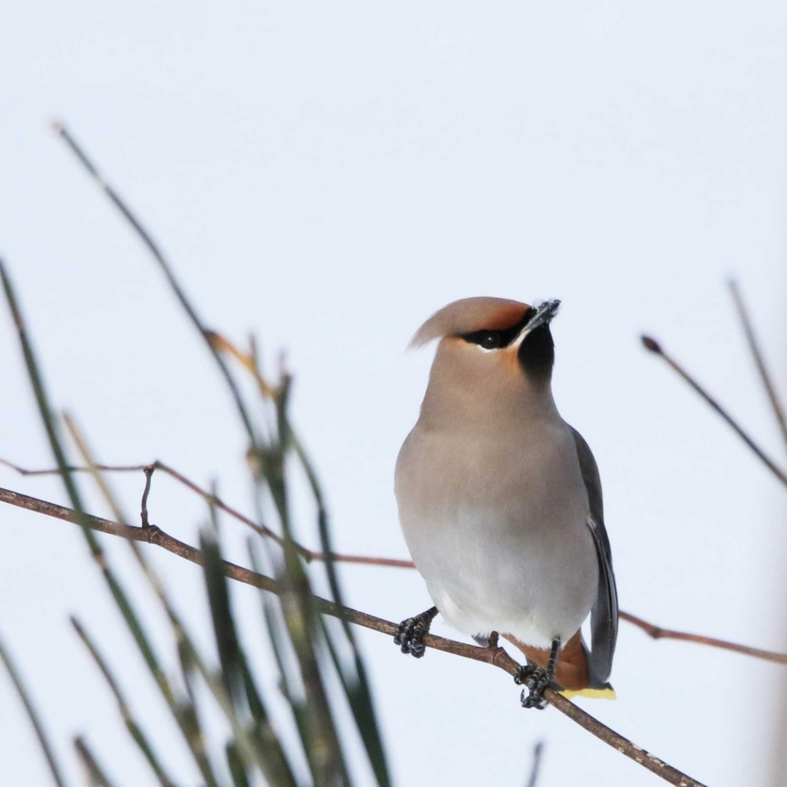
**Pixel column 482, row 339 is how far from pixel column 543, row 572? Use inches. Round it. Format: JSON**
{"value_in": 3}

**Roughly how far is pixel column 432, row 512 from the perched bird @ column 507, row 502 in the actual scene? Use inches. Round it. Format: JSON**
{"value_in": 1}

**Is the separation between the perched bird @ column 507, row 502 and the camera under 33 inches? Format: JSON**
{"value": true}

**At what distance from the camera does pixel column 496, row 368 appear? Use inches. Round it. Format: JSON**
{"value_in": 23}

**I want to know how far pixel column 543, row 572 is from the camera. Use inches. Round it. Format: JSON**
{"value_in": 24}

**the depth at pixel column 432, row 512? Use inches. Round it. Format: JSON**
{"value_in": 23}

**Estimate the distance between the camera and pixel column 482, row 339. Use inches. Round it. Format: JSON**
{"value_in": 23}

